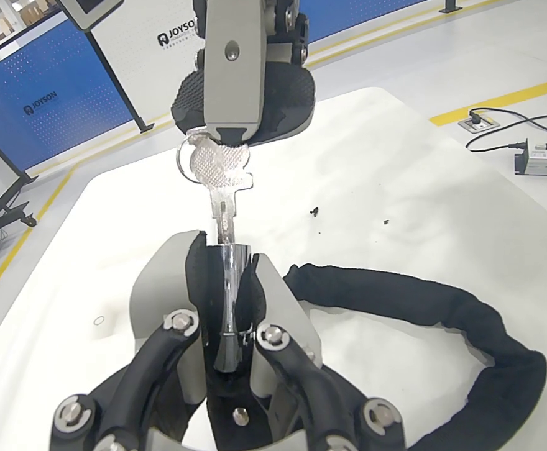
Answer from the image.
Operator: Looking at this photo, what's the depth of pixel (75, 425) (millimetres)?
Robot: 57 mm.
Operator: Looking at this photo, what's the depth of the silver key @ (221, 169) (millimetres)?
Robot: 125 mm.
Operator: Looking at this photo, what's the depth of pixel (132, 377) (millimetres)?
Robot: 68 mm.
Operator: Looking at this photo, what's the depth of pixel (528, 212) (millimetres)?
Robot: 277 mm.
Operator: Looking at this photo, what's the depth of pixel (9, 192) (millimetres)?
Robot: 2718 mm.
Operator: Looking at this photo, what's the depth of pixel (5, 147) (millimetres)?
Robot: 2792 mm.
